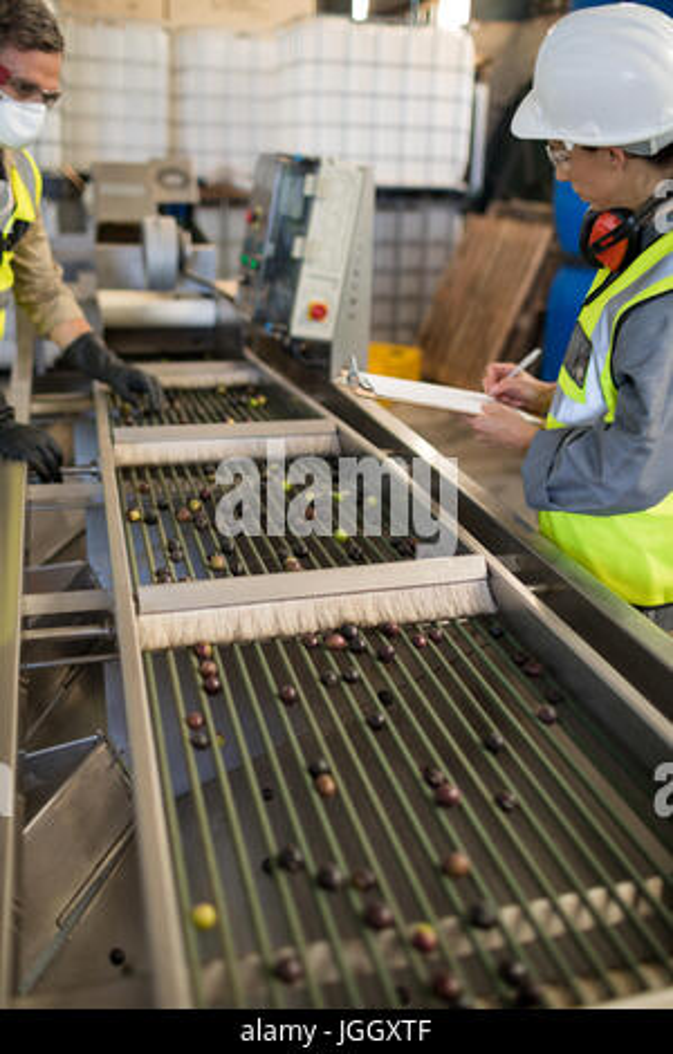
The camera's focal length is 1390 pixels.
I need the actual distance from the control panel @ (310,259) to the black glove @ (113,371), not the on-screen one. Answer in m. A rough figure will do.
0.5 m.
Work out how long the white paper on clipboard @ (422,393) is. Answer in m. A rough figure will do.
0.3 m.
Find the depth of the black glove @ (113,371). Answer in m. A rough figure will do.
2.8 m.
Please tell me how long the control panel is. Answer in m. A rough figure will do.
0.4 m.
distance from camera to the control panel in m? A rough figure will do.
2.8 m.
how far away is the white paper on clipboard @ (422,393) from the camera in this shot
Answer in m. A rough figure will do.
2.2 m.
